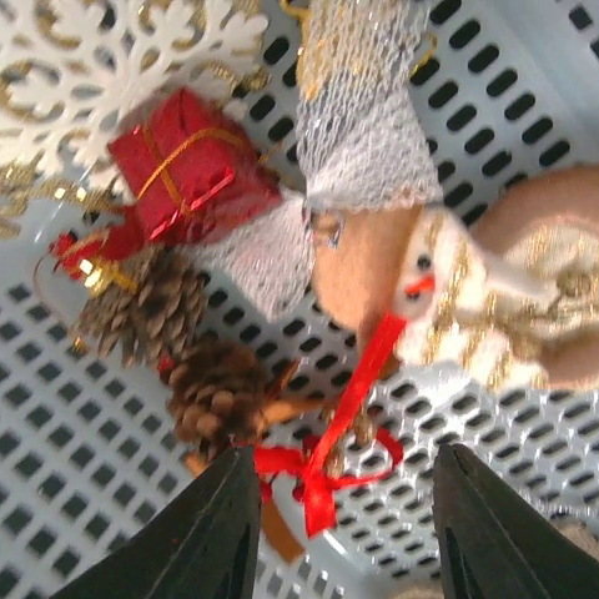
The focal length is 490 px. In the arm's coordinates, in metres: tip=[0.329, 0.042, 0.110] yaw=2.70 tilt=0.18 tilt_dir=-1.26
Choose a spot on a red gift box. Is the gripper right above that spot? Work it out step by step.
Red gift box: pixel (190, 181)
Going straight down, the gripper lands at: (373, 328)
Offset right in the image ≈ -0.050 m
Offset up in the image ≈ 0.052 m
Image right, in the arm's axes = (cos(yaw), sin(yaw)) = (cos(2.70), sin(2.70)) = (-0.904, 0.427)
Image up, in the arm's axes = (-sin(yaw), cos(yaw)) = (-0.427, -0.904)
Move = offset right · image right + offset up · image up = -0.050 · (-0.904, 0.427) + 0.052 · (-0.427, -0.904) = (0.023, -0.068) m
Target = tip + move = (0.329, 0.042) + (0.023, -0.068) = (0.352, -0.026) m
Distance to move = √(0.023² + (-0.068)²) = 0.072 m
Lined up (within 0.02 m)? 0.072 ≥ 0.02, so no
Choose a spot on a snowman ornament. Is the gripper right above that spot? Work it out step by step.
Snowman ornament: pixel (525, 287)
Going straight down, the gripper lands at: (373, 328)
Offset right in the image ≈ 0.047 m
Offset up in the image ≈ 0.017 m
Image right, in the arm's axes = (cos(yaw), sin(yaw)) = (cos(2.70), sin(2.70)) = (-0.904, 0.427)
Image up, in the arm's axes = (-sin(yaw), cos(yaw)) = (-0.427, -0.904)
Move = offset right · image right + offset up · image up = 0.047 · (-0.904, 0.427) + 0.017 · (-0.427, -0.904) = (-0.050, 0.005) m
Target = tip + move = (0.329, 0.042) + (-0.050, 0.005) = (0.279, 0.047) m
Distance to move = √((-0.050)² + 0.005²) = 0.050 m
Lined up (within 0.02 m)? 0.050 ≥ 0.02, so no
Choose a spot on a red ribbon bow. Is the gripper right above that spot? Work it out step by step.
Red ribbon bow: pixel (317, 488)
Going straight down, the gripper lands at: (373, 328)
Offset right in the image ≈ -0.019 m
Offset up in the image ≈ -0.061 m
Image right, in the arm's axes = (cos(yaw), sin(yaw)) = (cos(2.70), sin(2.70)) = (-0.904, 0.427)
Image up, in the arm's axes = (-sin(yaw), cos(yaw)) = (-0.427, -0.904)
Move = offset right · image right + offset up · image up = -0.019 · (-0.904, 0.427) + (-0.061) · (-0.427, -0.904) = (0.043, 0.047) m
Target = tip + move = (0.329, 0.042) + (0.043, 0.047) = (0.372, 0.089) m
Distance to move = √(0.043² + 0.047²) = 0.064 m
Lined up (within 0.02 m)? 0.064 ≥ 0.02, so no
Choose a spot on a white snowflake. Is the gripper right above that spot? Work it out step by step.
White snowflake: pixel (102, 51)
Going straight down, the gripper lands at: (373, 328)
Offset right in the image ≈ -0.069 m
Offset up in the image ≈ 0.085 m
Image right, in the arm's axes = (cos(yaw), sin(yaw)) = (cos(2.70), sin(2.70)) = (-0.904, 0.427)
Image up, in the arm's axes = (-sin(yaw), cos(yaw)) = (-0.427, -0.904)
Move = offset right · image right + offset up · image up = -0.069 · (-0.904, 0.427) + 0.085 · (-0.427, -0.904) = (0.026, -0.106) m
Target = tip + move = (0.329, 0.042) + (0.026, -0.106) = (0.355, -0.064) m
Distance to move = √(0.026² + (-0.106)²) = 0.109 m
Lined up (within 0.02 m)? 0.109 ≥ 0.02, so no
